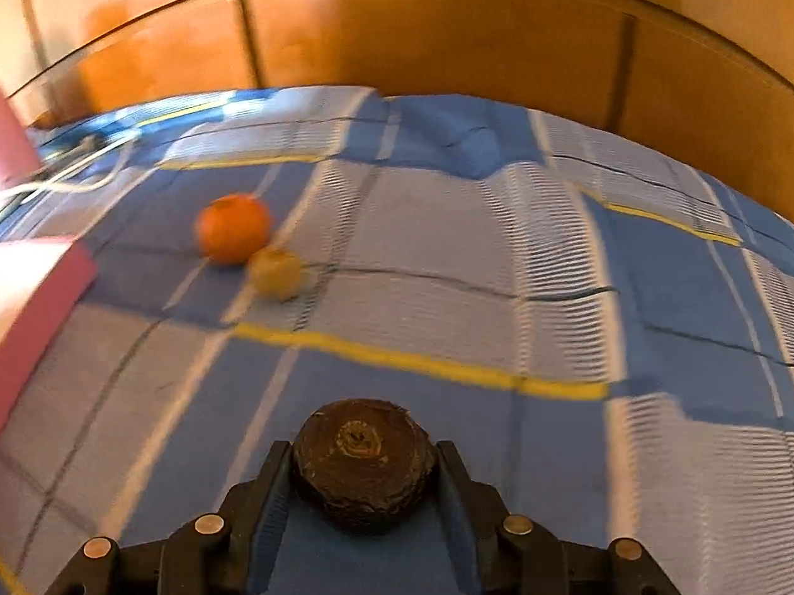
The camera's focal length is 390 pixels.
If this image were split down the middle into two tiles, which tile would lack the yellow-green fruit at (276, 272), left or right?
right
Hit the yellow-green fruit at (276, 272) sideways toward the farthest side edge of the frame. Which way is that, right or left?
right
